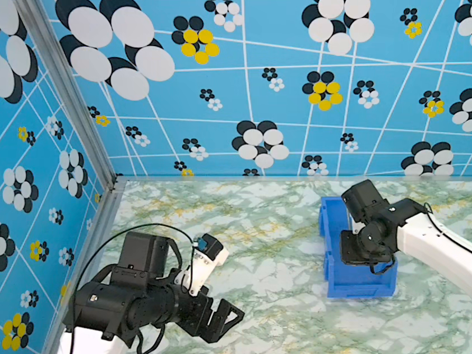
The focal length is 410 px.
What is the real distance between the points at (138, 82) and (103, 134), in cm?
20.9
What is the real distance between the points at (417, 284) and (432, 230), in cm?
42.6
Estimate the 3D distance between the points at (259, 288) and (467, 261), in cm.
54.8
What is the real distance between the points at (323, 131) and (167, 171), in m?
0.48
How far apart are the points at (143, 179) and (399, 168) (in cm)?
77.2
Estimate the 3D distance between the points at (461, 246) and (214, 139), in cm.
78.1
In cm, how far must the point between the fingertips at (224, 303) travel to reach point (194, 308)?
10.4
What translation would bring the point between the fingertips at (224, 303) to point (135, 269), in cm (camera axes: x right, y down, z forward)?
-9.2, -8.4, -18.2
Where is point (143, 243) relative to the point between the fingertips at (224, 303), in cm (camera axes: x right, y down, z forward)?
-8.4, -11.7, -17.7
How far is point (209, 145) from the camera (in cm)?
118.7
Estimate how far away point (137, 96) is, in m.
1.06
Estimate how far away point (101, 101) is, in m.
1.06
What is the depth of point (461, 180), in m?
1.24
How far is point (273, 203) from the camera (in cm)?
117.1
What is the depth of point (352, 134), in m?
1.16
